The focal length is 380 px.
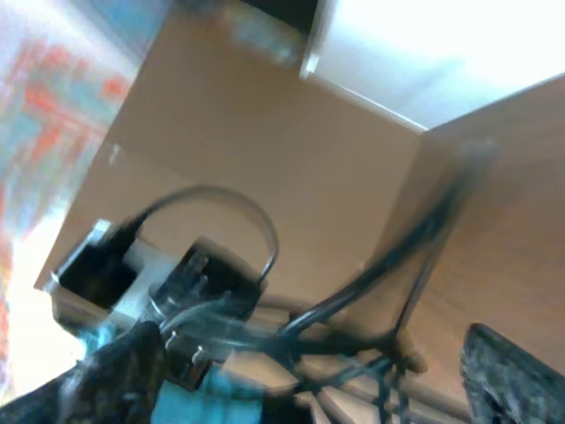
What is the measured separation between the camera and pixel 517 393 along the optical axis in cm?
6.7

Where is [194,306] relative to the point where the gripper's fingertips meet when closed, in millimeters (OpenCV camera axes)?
(-63, 27, 158)

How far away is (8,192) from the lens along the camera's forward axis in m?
2.450

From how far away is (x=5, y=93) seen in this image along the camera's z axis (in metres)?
2.415

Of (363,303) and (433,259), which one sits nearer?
(433,259)

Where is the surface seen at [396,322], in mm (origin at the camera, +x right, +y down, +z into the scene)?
(222, 214, 730)

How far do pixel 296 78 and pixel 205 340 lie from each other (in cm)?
89.8

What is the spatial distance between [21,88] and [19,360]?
167.1cm

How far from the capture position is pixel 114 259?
0.906 feet

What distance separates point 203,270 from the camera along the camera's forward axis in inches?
11.86

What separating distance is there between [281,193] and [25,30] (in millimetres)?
2322

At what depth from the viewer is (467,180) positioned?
69.6cm

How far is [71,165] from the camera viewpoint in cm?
247.5

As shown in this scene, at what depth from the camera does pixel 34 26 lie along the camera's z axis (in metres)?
2.362

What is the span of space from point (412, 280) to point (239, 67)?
696 mm

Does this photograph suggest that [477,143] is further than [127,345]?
Yes

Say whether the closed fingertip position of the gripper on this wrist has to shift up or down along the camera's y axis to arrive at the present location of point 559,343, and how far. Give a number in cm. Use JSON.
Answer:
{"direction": "down", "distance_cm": 9.9}

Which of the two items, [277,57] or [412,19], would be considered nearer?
[412,19]

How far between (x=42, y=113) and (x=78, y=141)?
0.839ft

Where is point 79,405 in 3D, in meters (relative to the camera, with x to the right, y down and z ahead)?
(-0.034, 0.032, 0.066)

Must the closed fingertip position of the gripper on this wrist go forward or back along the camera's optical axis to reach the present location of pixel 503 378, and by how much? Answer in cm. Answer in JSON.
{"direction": "back", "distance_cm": 2.3}

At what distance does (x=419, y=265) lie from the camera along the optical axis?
2.419 ft

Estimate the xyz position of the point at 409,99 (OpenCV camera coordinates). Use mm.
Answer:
(307, -272, 899)

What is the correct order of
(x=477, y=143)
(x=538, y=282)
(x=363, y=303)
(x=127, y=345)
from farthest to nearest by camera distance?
(x=363, y=303) > (x=477, y=143) > (x=538, y=282) > (x=127, y=345)

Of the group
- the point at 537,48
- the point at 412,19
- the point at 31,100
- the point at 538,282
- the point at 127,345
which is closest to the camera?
the point at 127,345

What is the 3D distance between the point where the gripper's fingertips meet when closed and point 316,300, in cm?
97.1

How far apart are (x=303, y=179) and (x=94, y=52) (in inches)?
81.22
